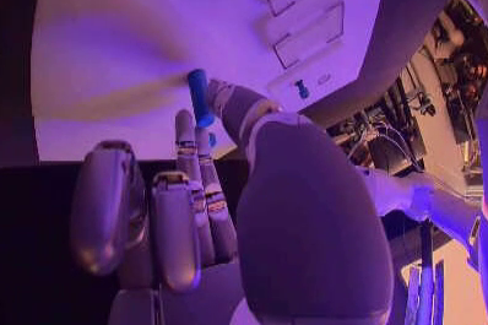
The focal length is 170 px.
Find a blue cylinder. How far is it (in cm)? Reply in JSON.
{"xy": [198, 79], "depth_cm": 12.9}
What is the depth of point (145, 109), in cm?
15.5
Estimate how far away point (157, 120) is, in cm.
18.4
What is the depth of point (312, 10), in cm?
10.2
